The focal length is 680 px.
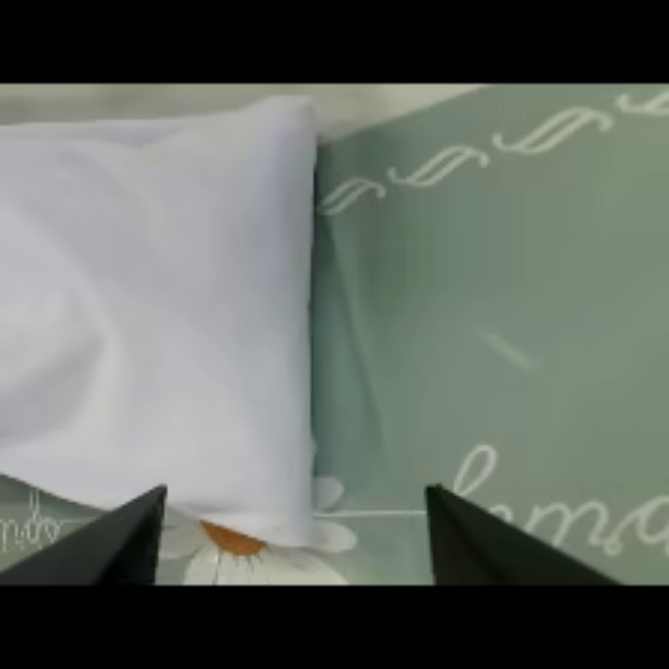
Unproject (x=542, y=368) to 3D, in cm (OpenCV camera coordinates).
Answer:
(8.3, -0.1, 22.5)

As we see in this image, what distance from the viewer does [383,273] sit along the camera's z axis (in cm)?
24.6

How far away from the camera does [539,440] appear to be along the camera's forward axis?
23.0 cm

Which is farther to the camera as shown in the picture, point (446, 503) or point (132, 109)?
point (132, 109)

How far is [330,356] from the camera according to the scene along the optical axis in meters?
0.266

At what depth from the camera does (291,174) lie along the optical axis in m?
0.245

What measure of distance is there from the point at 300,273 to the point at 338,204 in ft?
0.094

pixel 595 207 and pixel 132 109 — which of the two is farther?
pixel 132 109

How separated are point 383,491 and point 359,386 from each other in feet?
0.140

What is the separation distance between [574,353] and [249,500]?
138mm

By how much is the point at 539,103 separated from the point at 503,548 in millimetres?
135

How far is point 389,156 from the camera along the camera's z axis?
0.765 feet

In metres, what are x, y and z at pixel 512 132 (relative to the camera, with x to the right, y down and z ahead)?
(0.069, -0.074, 0.212)

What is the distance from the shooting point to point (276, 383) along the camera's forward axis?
0.264 metres

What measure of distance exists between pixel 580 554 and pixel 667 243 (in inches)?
4.20

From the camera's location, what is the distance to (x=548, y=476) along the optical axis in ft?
0.761

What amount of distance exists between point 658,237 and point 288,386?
133 millimetres

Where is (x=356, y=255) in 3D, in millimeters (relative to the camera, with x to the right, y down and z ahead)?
(24, -43, 250)

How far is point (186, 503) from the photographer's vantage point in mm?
298

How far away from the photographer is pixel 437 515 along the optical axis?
184 millimetres
